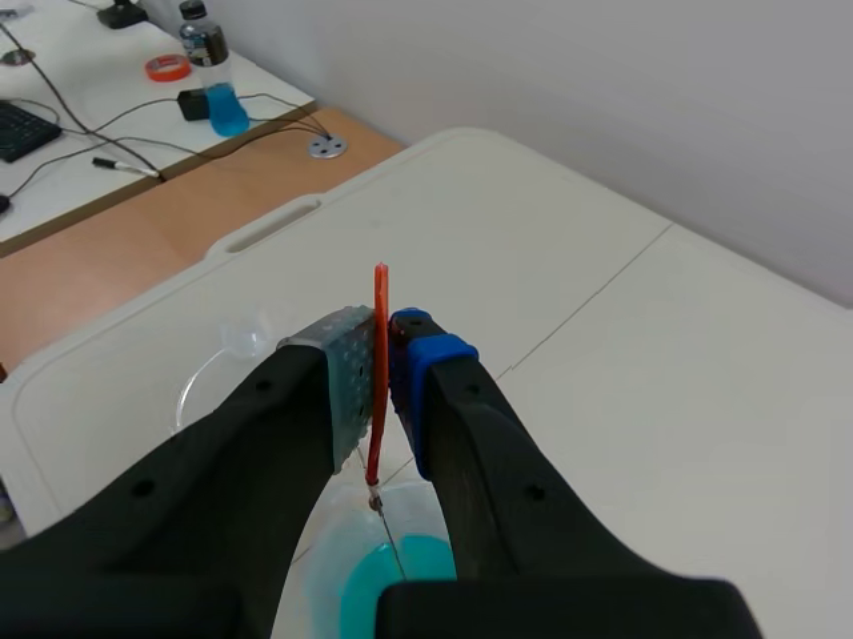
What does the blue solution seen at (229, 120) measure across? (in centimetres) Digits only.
5.9

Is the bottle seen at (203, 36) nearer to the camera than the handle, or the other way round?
handle

